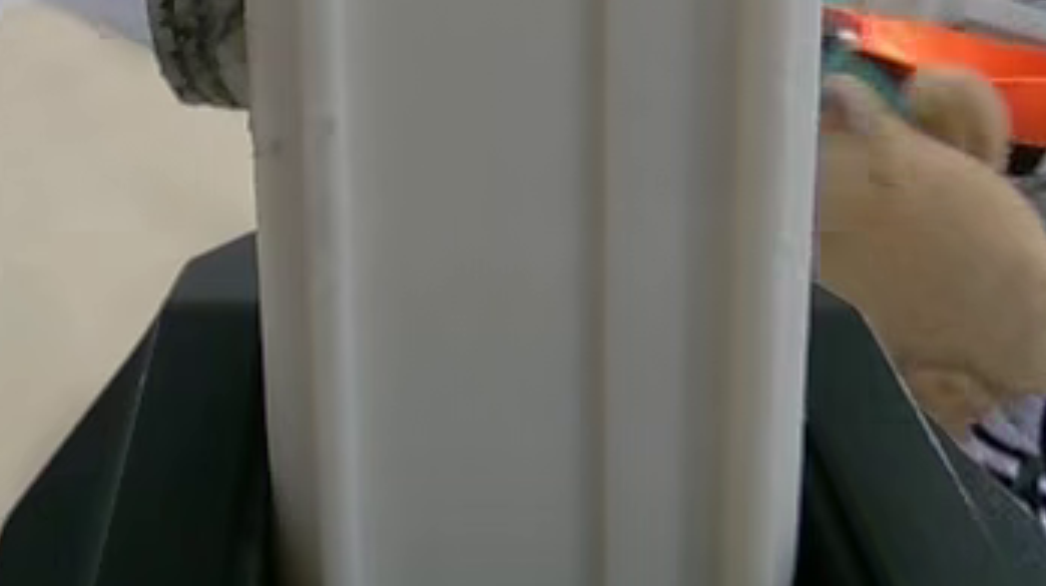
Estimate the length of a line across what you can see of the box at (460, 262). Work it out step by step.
Real size ≈ 2.9 cm
Endpoints: (259, 270), (812, 250)
Size in the image = √((812 − 259)² + (270 − 250)²) = 553 px
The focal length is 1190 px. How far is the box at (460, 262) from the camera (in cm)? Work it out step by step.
Distance from the camera = focal length × real size / size in the image = 1190 × 2.9 / 553 = 6.2 cm
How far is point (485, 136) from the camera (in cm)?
6.0
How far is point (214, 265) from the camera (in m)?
0.08
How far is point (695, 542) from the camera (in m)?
0.06
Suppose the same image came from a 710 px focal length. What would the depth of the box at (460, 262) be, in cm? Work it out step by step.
Distance from the camera = focal length × real size / size in the image = 710 × 2.9 / 553 = 3.7 cm
